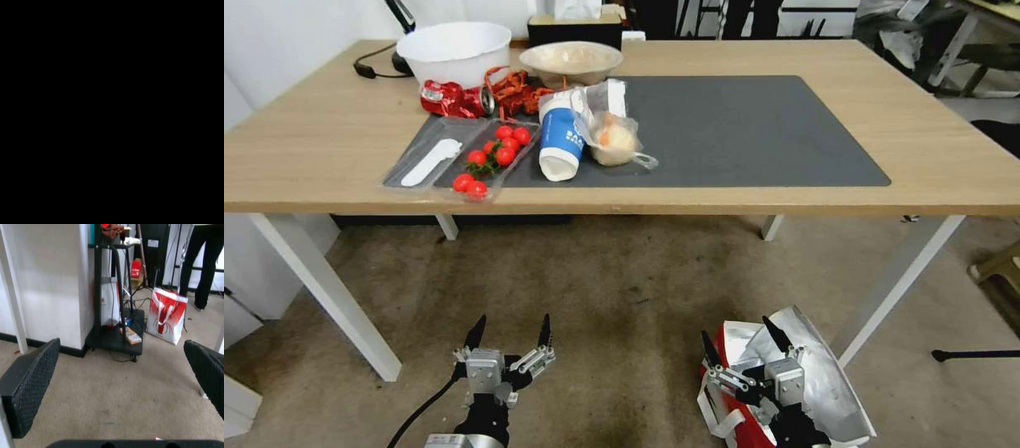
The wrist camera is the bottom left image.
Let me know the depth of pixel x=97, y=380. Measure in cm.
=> ~92.8 cm
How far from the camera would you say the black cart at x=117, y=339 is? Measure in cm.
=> ~114.6 cm
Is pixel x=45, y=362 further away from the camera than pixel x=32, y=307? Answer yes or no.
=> No
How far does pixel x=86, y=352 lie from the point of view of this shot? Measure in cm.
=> ~113.0 cm
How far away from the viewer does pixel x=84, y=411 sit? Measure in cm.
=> ~75.7 cm
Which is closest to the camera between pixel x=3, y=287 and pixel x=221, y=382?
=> Pixel x=221, y=382
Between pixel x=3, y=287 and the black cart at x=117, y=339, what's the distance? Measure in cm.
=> ~85.4 cm
